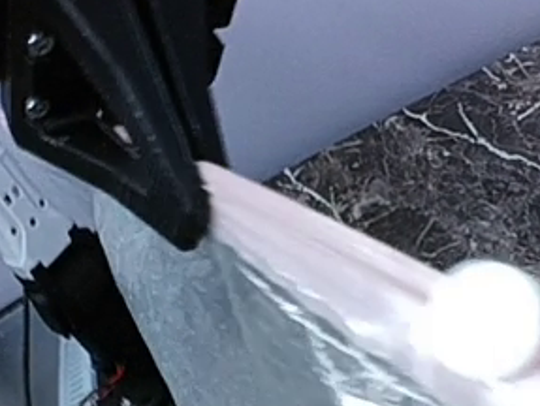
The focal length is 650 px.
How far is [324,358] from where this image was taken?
0.105 meters

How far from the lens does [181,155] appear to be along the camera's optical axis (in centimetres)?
13.1

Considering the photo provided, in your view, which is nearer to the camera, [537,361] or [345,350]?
[537,361]

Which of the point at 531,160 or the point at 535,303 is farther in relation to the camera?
the point at 531,160

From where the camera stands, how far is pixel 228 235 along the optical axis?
4.89 inches

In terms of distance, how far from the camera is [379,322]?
90 mm

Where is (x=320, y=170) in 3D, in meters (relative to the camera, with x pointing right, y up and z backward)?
(0.058, 0.038, -0.742)

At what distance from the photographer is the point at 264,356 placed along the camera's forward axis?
12.7cm

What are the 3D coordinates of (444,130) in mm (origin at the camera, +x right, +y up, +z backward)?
(194, 82, -699)

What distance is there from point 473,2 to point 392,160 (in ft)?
0.853

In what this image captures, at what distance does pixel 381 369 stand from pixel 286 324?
25 mm

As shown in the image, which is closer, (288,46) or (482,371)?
(482,371)

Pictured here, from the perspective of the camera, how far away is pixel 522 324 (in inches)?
2.90

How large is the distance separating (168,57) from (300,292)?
0.065 m

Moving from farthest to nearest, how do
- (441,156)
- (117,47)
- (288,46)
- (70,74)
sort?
(288,46)
(441,156)
(70,74)
(117,47)

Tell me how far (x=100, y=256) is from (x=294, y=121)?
0.331m

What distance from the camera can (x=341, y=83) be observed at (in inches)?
30.85

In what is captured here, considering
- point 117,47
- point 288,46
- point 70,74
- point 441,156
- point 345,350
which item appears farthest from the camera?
point 288,46

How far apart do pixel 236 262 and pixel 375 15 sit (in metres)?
0.685

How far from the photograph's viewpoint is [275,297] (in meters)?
0.113

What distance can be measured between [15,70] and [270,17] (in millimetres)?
594

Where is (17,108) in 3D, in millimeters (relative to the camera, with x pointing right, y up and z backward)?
(-69, 26, -167)

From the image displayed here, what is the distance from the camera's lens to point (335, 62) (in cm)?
76.9
